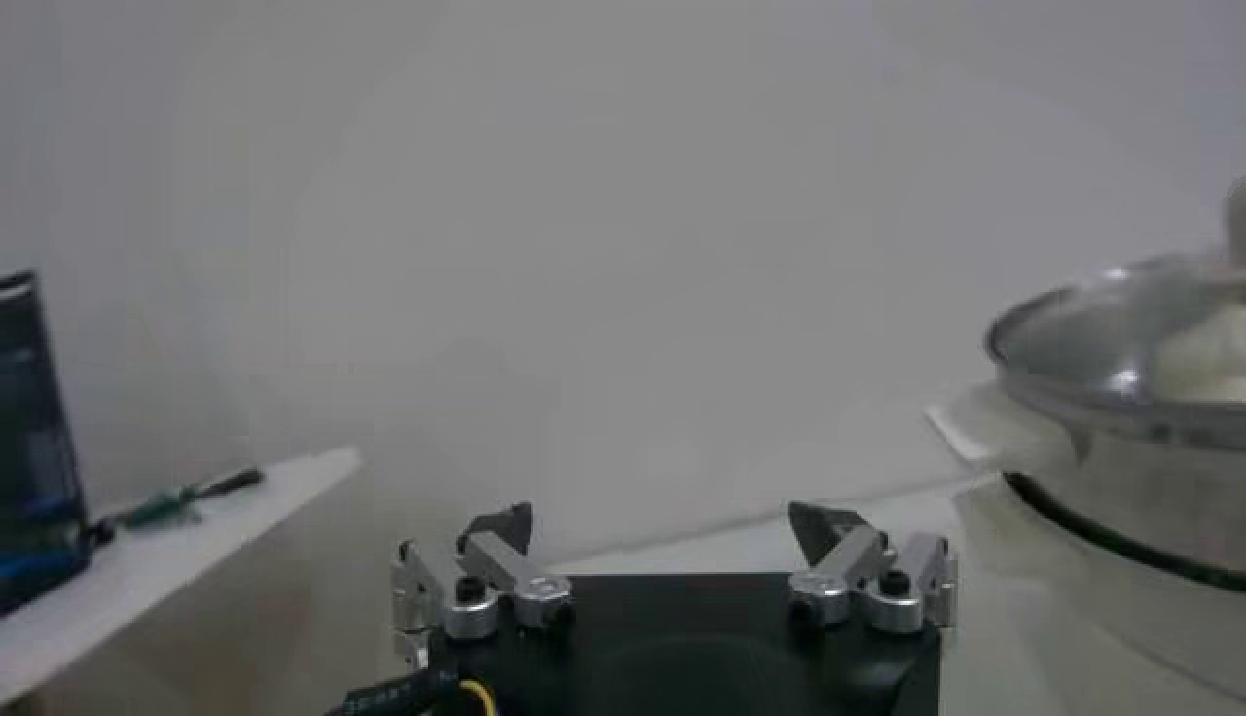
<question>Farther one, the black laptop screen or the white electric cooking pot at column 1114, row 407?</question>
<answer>black laptop screen</answer>
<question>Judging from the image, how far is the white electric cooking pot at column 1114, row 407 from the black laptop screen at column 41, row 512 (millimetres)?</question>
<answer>829</answer>
